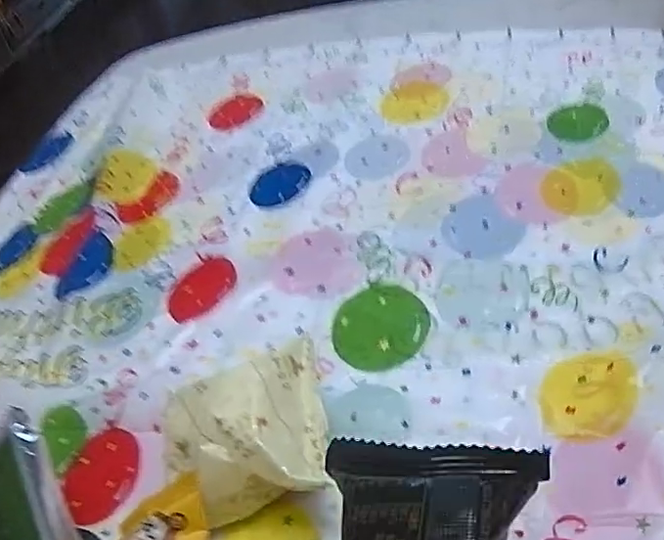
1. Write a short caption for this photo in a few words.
Packets on a festive tablecloth
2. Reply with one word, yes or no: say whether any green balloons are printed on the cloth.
Yes
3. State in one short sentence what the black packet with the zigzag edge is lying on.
The black packet is on a white cloth printed with colourful balloons.
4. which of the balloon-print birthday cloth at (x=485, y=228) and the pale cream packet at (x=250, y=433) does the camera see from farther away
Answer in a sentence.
When the balloon-print birthday cloth at (x=485, y=228) and the pale cream packet at (x=250, y=433) are compared by camera distance, the farther is the balloon-print birthday cloth.
